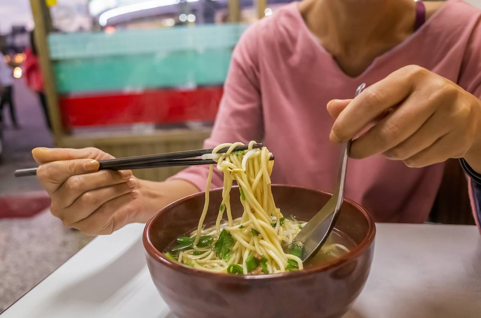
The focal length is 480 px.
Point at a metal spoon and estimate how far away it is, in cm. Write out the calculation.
Position in the image: (327, 211)
Opposite edges: (306, 260), (365, 83)
Size in the image = sqrt((365 - 306)^2 + (260 - 83)^2) = 187 px
Actual size: about 16.1 cm
Distance = focal length * actual size / size in the image = 480 * 16.1 / 187 = 41.3 cm
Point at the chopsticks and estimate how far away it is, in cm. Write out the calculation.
Position in the image: (153, 161)
Opposite edges: (15, 174), (272, 157)
Size in the image = sqrt((272 - 15)^2 + (174 - 157)^2) = 258 px
Actual size: about 23.4 cm
Distance = focal length * actual size / size in the image = 480 * 23.4 / 258 = 43.5 cm
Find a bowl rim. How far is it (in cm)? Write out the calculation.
Position in the image: (255, 278)
Opposite edges: (146, 249), (370, 243)
Size in the image = sqrt((370 - 146)^2 + (249 - 243)^2) = 224 px
Actual size: about 15.5 cm
Distance = focal length * actual size / size in the image = 480 * 15.5 / 224 = 33.2 cm
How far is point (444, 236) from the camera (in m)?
0.504
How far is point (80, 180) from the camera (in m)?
0.456
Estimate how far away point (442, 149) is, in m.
0.408
